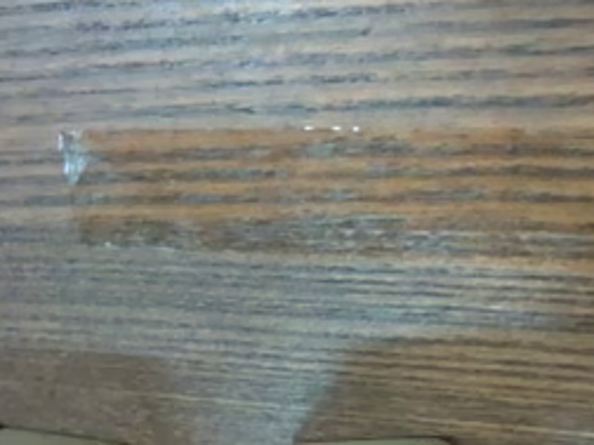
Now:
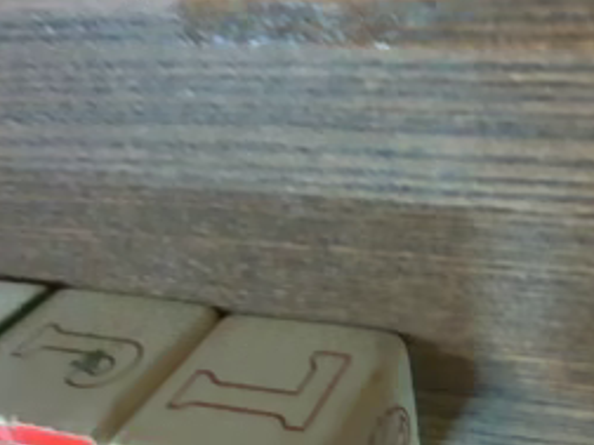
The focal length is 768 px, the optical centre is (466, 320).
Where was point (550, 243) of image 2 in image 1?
[385, 398]
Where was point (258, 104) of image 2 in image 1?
[143, 291]
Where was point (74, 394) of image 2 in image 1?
out of view
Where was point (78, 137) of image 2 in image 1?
[4, 312]
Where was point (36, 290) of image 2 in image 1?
out of view
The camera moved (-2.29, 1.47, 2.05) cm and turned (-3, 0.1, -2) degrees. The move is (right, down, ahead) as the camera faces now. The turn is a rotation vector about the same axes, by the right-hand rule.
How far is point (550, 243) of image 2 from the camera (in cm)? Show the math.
In image 1: (385, 398)
Lens distortion: small
Corrected for the turn = (385, 398) rotated by (3, -0.1, 2) degrees = (382, 355)
Disparity in x = 382 - 550 = -168 px
Pixels from centre = 382 - 466 = -84 px
Depth = (focal length * move right - pixels from centre * move ahead) / disparity = (768 * (-2.29) - (-84) * 2.05) / (-168) = (-1758.72 - (-172.2)) / (-168) = -1586.52 / (-168) = 9.4 cm
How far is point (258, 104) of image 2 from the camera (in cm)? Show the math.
In image 1: (143, 291)
Lens distortion: small
Corrected for the turn = (143, 291) rotated by (3, -0.1, 2) degrees = (142, 239)
Disparity in y = 239 - 104 = 135 px
Pixels from centre = 239 - 320 = -81 px
Depth = (focal length * move down - pixels from centre * move ahead) / disparity = (768 * 1.47 - (-81) * 2.05) / 135 = (1128.96 - (-166.05)) / 135 = 1295.01 / 135 = 9.6 cm
